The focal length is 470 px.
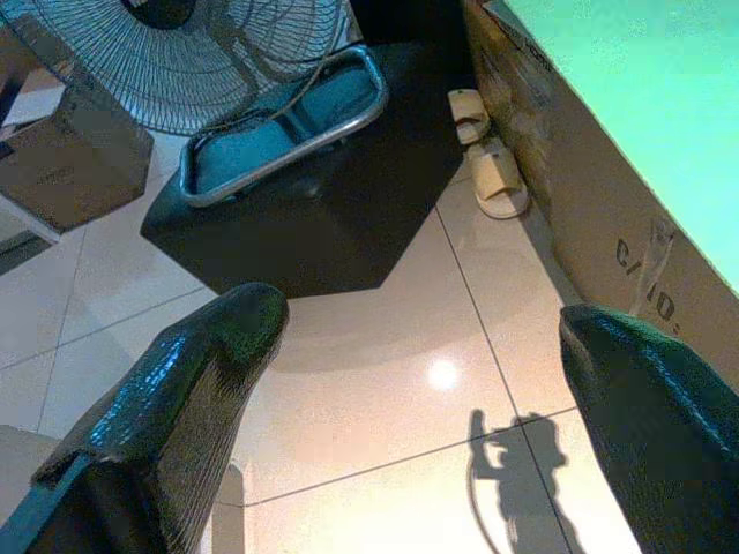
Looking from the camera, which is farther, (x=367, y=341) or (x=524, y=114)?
(x=367, y=341)

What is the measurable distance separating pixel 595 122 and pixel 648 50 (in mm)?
70

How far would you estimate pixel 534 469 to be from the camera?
73.1 cm

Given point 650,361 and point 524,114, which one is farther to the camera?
point 524,114

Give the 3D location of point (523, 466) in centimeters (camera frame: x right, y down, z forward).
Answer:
(23.5, 30.0, 73.7)

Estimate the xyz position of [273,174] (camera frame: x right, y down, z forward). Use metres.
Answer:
(-0.172, -0.174, 0.779)

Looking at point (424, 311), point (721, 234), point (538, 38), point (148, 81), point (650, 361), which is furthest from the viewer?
point (424, 311)

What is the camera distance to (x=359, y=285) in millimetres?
963

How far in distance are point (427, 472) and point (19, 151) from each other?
1.339m

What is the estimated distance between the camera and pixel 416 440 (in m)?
0.813

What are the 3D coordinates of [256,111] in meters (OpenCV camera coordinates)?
(-0.218, -0.307, 0.851)

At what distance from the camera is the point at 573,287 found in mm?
833

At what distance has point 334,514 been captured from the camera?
0.804m

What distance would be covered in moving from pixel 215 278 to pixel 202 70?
422mm

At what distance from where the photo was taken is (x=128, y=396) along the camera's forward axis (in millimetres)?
63

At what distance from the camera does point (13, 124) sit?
1242 millimetres

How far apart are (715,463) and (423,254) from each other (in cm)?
91.6

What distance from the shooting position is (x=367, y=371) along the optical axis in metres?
0.899

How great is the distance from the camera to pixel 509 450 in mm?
755

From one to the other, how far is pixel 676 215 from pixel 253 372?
253mm

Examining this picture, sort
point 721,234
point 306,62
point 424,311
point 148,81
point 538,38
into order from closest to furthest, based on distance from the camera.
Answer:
point 721,234, point 538,38, point 148,81, point 306,62, point 424,311

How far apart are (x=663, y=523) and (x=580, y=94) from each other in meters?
0.312
